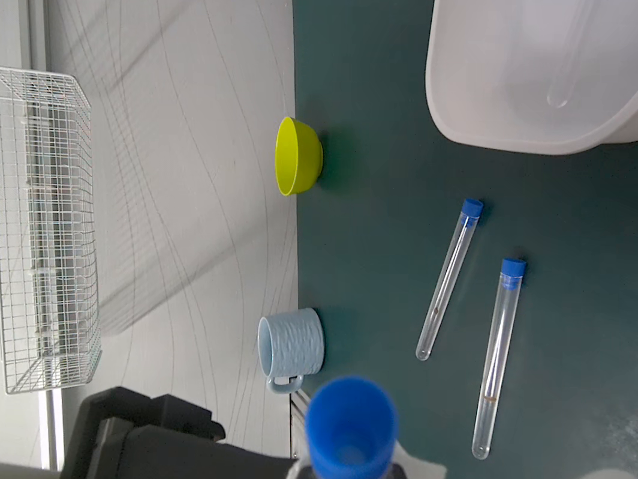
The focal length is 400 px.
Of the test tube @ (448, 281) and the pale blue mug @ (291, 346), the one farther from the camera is the pale blue mug.
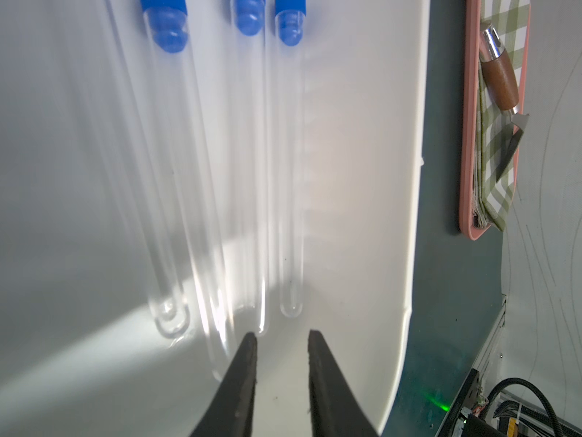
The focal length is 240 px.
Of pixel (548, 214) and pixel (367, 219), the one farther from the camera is pixel (548, 214).
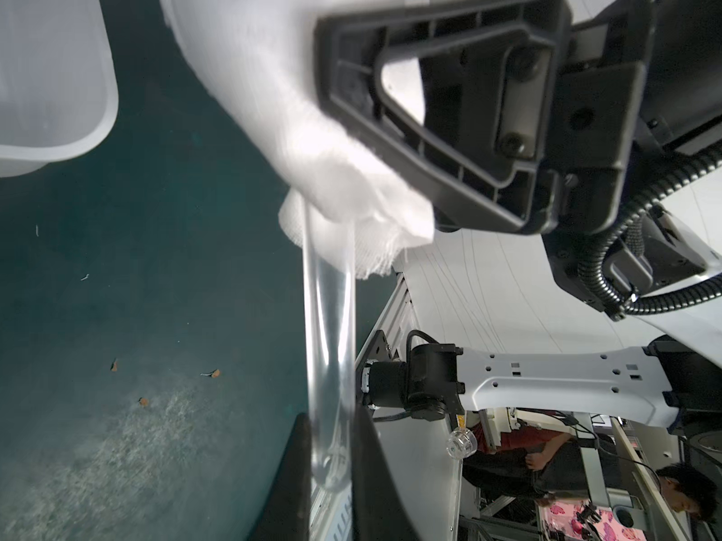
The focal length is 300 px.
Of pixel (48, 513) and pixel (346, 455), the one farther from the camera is pixel (48, 513).
